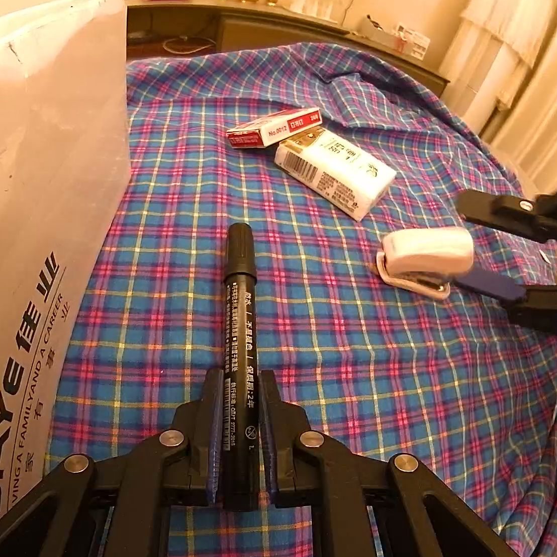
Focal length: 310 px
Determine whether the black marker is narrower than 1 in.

Yes.

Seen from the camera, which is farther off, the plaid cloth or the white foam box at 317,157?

white foam box

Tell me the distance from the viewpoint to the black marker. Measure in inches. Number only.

4.1

